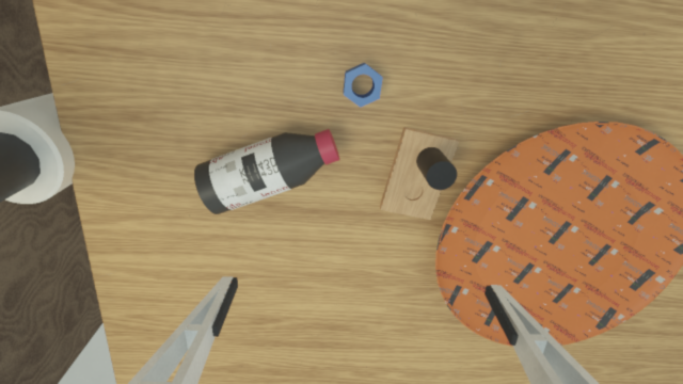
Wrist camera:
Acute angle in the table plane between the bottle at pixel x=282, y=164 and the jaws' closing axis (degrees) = 22
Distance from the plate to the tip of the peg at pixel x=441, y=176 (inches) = 1.6
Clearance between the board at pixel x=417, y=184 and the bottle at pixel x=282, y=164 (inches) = 2.2
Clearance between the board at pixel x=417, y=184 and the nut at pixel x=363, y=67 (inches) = 1.6
